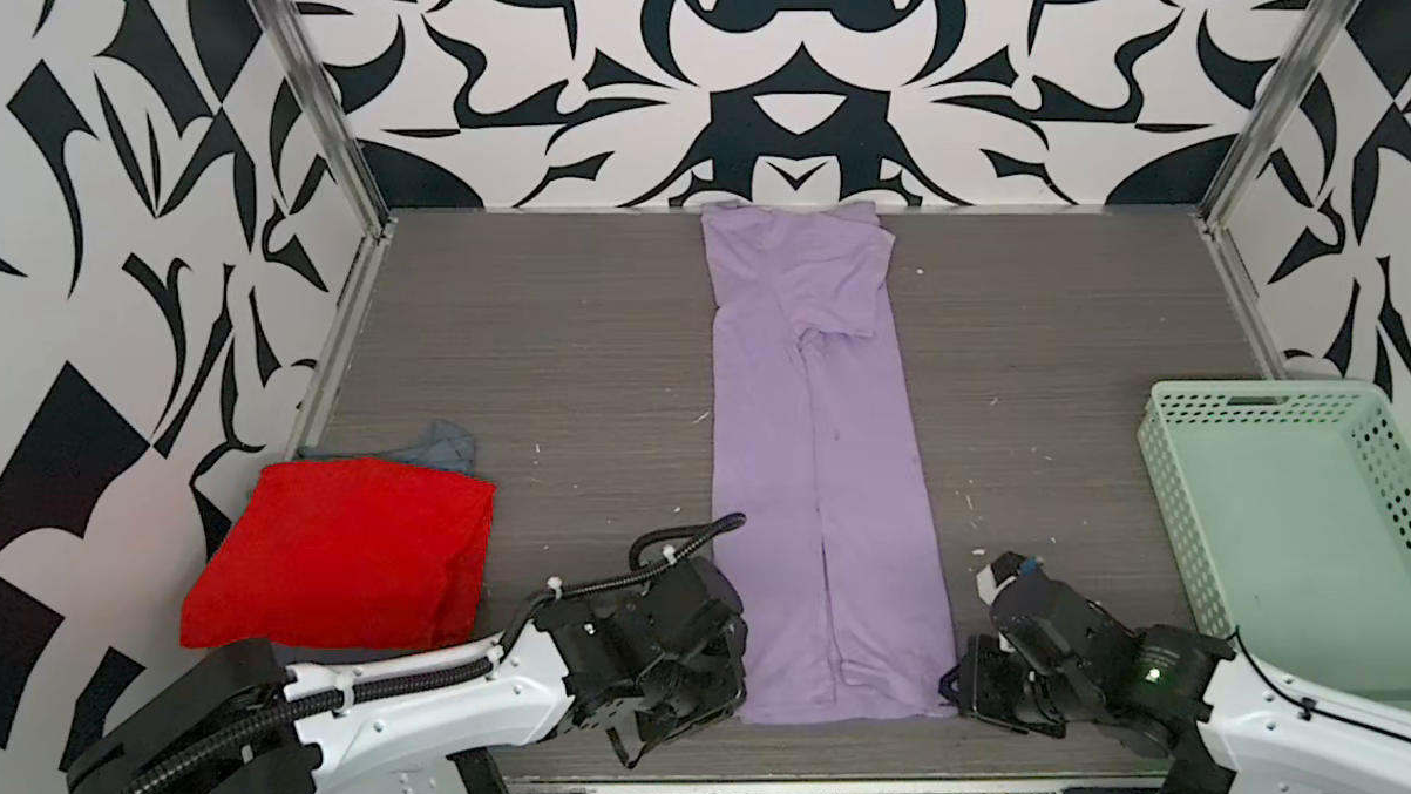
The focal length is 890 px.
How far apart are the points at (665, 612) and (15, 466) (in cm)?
50.2
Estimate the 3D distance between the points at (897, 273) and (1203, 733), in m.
0.68
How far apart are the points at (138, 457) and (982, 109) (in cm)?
100.7
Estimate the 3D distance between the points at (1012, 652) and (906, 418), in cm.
30.9
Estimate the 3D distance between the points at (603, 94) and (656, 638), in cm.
72.2
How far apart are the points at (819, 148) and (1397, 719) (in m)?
0.86
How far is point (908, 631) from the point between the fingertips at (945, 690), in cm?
6.2
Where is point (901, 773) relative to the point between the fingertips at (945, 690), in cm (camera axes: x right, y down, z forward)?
-4.8, 5.7, -4.0
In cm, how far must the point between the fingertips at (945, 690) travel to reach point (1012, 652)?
10.6
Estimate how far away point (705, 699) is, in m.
0.74
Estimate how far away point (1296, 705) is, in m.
0.55
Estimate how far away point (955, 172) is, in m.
1.25
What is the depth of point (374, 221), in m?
1.26
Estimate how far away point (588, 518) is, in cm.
95.0
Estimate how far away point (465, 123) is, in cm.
117.2
